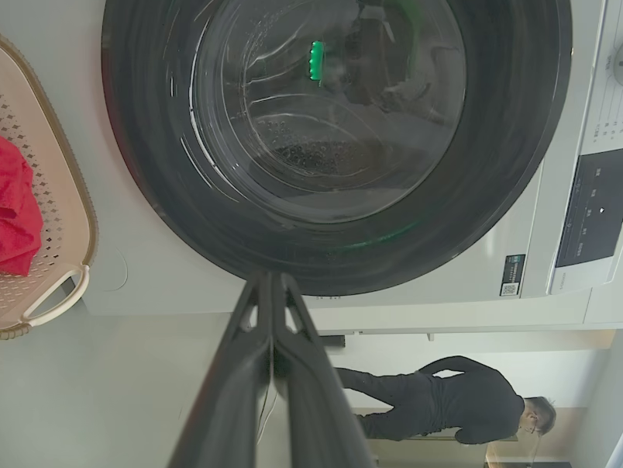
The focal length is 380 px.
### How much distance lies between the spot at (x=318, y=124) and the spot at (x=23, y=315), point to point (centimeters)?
37.7

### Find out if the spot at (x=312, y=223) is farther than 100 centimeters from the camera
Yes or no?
no

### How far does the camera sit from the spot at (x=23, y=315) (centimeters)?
35.1

